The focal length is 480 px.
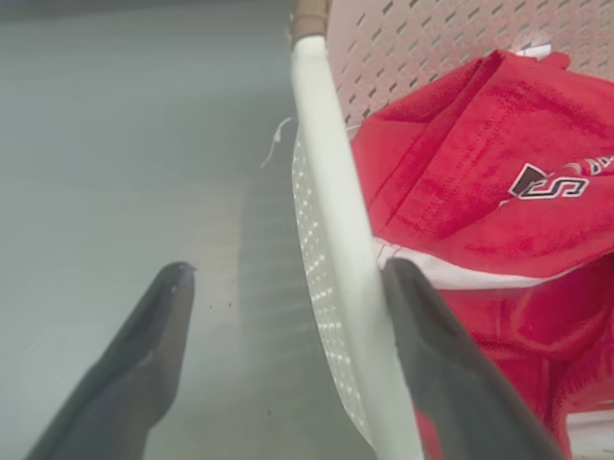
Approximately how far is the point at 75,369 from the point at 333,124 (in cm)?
20.0

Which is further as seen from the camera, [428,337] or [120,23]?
[120,23]

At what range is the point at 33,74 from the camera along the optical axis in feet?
0.889

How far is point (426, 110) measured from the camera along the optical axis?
258 mm

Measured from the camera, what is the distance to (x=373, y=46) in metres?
0.212

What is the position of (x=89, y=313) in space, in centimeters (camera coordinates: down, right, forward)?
(4.3, -11.2, 24.6)

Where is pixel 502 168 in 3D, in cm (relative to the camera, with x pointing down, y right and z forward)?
(-2.9, 9.3, 22.9)

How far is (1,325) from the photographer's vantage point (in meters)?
0.237

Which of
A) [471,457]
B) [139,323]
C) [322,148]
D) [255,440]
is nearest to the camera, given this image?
[471,457]

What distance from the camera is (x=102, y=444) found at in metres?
0.066

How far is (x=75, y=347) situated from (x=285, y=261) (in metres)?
0.117

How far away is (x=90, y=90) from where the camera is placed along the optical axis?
0.274 meters

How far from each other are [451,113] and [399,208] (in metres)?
0.054

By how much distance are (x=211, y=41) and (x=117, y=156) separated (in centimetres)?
9.2

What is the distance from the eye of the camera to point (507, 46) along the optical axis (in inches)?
10.06

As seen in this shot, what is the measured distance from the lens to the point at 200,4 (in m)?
0.297

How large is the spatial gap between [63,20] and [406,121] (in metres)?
0.208

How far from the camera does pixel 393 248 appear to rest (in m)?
0.218

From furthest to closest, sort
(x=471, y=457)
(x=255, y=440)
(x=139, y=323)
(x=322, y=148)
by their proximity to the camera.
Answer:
(x=255, y=440), (x=322, y=148), (x=139, y=323), (x=471, y=457)

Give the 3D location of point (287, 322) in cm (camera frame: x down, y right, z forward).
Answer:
(5.0, -1.0, 26.1)

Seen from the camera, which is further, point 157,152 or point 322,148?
point 157,152

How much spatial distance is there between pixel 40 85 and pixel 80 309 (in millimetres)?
131
